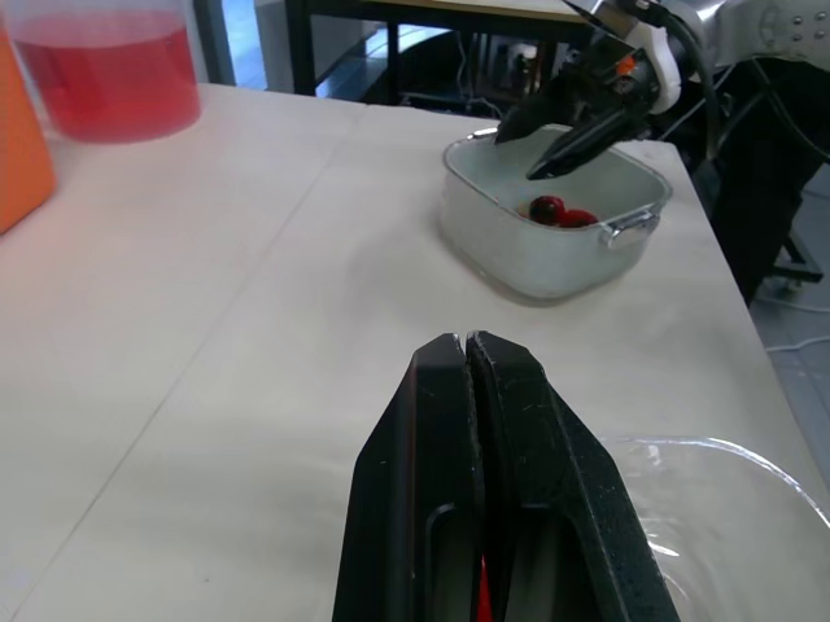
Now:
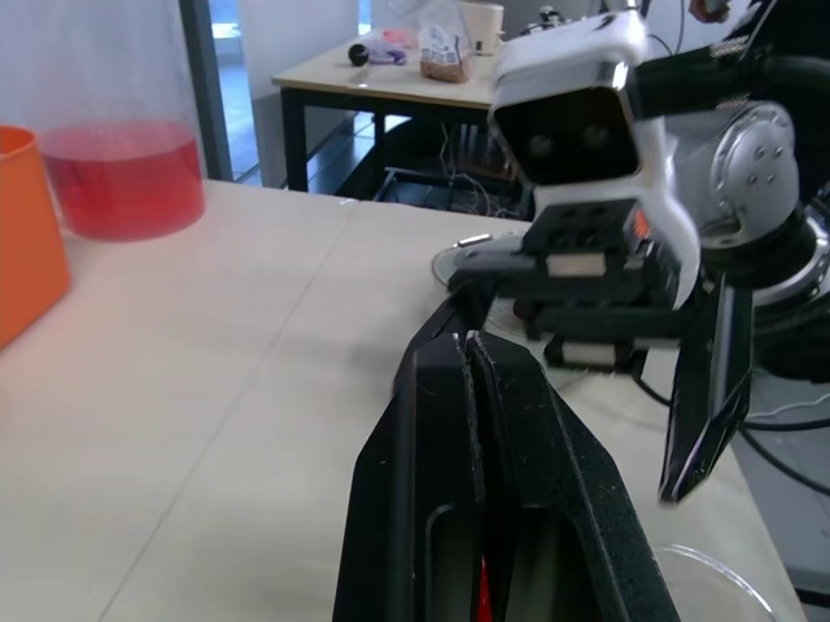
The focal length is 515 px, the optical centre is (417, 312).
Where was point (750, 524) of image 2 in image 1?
[787, 434]
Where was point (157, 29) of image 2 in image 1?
out of view
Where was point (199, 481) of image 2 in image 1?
[189, 379]
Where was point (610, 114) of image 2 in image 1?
out of view
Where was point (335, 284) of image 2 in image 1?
[339, 187]
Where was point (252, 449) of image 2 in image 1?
[246, 348]
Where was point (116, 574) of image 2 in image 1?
[99, 469]
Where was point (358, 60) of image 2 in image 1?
out of view
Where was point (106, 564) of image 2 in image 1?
[90, 458]
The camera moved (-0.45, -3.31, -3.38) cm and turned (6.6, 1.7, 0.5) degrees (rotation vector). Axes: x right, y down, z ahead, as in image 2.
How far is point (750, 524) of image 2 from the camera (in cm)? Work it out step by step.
Match in image 1: (787, 434)
Lens distortion: small
With the camera's turn undone = (787, 434) rotated by (-6.6, -1.7, -0.5) degrees = (778, 492)
Shift in y = 492 − 524 = -32 px
Pixels from centre = 492 − 312 = 180 px
Depth = (focal length × move down − pixels from centre × move ahead) ÷ shift = (515 × (-3.31) − 180 × (-3.38)) ÷ (-32) = (-1704.65 − (-608.4)) ÷ (-32) = -1096.25 ÷ (-32) = 34.3 cm
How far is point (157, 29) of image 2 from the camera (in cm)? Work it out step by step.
Match in image 1: out of view, so can't triangulate
Depth by eye ≈ 53.7 cm
